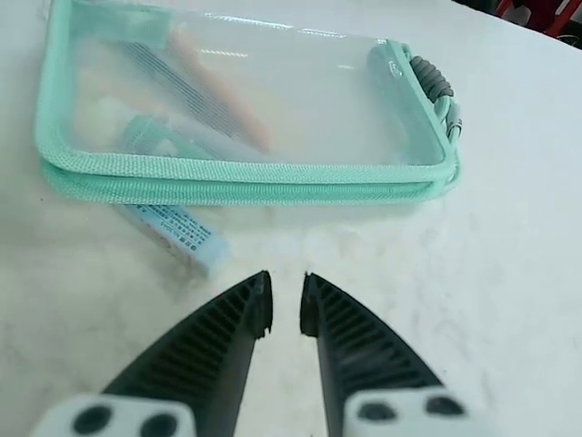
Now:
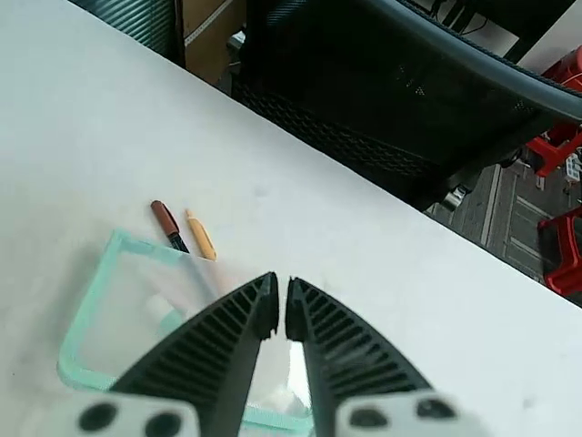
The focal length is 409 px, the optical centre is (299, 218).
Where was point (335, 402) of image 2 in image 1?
on the gripper
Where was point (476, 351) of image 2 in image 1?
out of view
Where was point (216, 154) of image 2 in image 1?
out of view
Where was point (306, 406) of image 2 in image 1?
[389, 239]
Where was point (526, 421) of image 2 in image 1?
out of view
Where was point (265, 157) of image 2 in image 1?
out of view
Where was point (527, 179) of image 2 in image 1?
hidden
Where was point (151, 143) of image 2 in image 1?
out of view
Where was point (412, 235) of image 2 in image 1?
[465, 39]
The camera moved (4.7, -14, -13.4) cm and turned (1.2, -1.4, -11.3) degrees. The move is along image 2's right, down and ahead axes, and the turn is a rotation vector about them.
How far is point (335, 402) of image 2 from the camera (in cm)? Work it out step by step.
In image 1: it moves with the camera, so can't triangulate
Estimated depth ≈ 8.3 cm
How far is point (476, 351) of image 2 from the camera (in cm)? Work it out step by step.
In image 1: out of view, so can't triangulate
Estimated depth ≈ 44.8 cm
